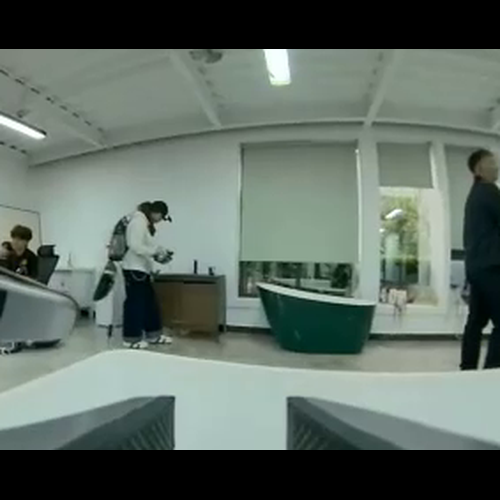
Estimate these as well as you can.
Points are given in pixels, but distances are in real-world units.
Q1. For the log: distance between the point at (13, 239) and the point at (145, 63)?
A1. about 2.45 m

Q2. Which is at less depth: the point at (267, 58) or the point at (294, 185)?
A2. the point at (267, 58)

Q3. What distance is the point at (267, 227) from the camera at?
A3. about 3.59 m

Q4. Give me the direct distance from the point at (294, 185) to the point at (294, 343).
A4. about 2.02 m

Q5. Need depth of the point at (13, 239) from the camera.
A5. about 2.42 m

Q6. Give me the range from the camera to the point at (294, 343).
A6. about 2.67 m

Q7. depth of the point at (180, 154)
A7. about 3.74 m

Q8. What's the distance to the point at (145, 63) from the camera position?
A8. about 2.35 m

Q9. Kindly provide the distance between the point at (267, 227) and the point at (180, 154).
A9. about 1.68 m

